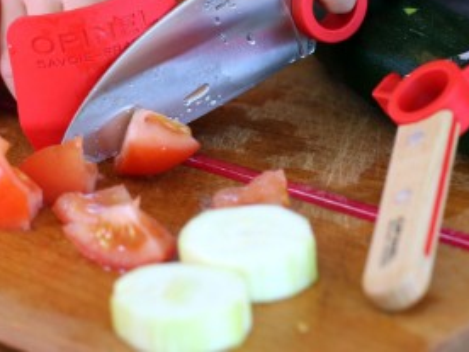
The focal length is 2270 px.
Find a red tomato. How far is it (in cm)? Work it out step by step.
Position in the image: (114, 230)
Opposite edges: (55, 206), (174, 254)
Size in pixels = √((174 − 55)² + (254 − 206)²) = 128 px
True size ≈ 4.6 cm
Distance from the camera = focal length × true size / size in pixels = 2270 × 4.6 / 128 = 81.6 cm
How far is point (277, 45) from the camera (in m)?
0.915
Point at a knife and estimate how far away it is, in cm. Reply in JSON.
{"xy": [216, 43], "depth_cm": 90.0}
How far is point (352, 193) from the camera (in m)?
0.869
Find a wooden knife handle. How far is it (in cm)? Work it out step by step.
Position in the image: (412, 213)
Opposite edges: (388, 310), (435, 113)
Size in pixels = √((435 − 388)² + (310 − 113)²) = 203 px
True size ≈ 7.0 cm
Distance from the camera = focal length × true size / size in pixels = 2270 × 7.0 / 203 = 78.3 cm
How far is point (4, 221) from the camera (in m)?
0.846
